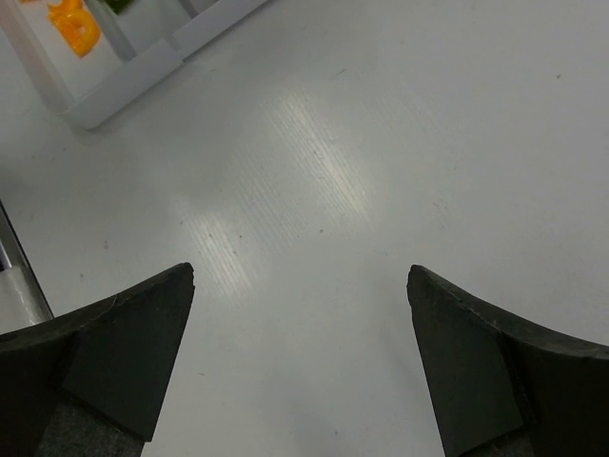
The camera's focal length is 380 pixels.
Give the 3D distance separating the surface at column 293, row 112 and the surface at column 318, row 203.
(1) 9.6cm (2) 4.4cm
1

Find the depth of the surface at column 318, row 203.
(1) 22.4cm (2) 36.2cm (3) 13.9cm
2

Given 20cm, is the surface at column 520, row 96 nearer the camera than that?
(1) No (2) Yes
1

